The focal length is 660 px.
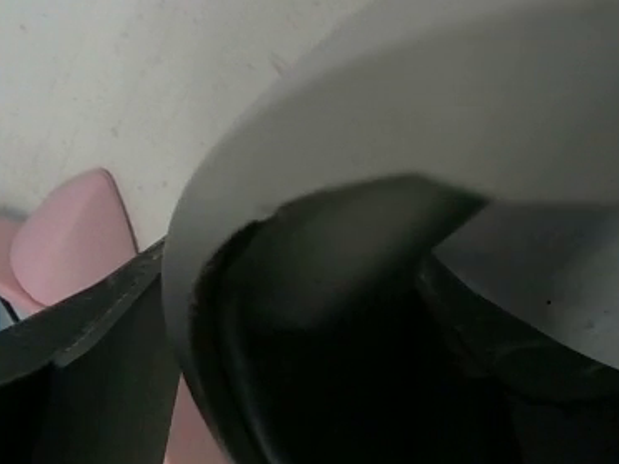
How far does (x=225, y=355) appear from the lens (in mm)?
85

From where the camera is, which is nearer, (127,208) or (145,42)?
(145,42)

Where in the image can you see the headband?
(541, 57)

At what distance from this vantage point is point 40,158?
223mm

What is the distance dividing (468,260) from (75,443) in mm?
91

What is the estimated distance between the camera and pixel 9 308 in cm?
28.3

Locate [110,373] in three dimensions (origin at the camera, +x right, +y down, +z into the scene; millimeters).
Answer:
(-28, 20, 93)

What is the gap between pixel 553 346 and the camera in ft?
0.282

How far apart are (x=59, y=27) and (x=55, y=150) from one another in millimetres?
47

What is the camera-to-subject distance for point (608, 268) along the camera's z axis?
126 millimetres

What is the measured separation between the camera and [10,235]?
0.229 metres

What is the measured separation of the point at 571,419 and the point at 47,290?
0.637 feet

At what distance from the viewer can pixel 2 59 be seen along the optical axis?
0.675ft

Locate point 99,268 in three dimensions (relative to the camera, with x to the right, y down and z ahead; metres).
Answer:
(-0.068, 0.011, 0.211)

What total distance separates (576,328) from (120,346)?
9.3 centimetres

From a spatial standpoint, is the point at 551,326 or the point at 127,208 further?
the point at 127,208

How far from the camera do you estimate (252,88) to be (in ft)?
0.504

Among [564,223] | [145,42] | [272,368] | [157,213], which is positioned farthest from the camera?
[157,213]
